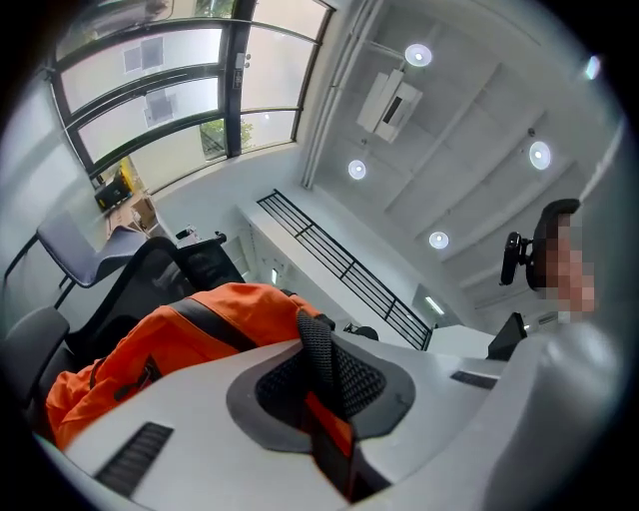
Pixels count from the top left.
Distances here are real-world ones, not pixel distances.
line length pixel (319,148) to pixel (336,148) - 1.3 metres
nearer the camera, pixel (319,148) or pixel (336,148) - pixel (319,148)
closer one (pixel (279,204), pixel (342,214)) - pixel (279,204)
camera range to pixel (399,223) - 5.1 metres
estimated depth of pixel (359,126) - 3.7 metres
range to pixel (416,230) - 4.8 metres
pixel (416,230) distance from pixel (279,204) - 4.7 metres
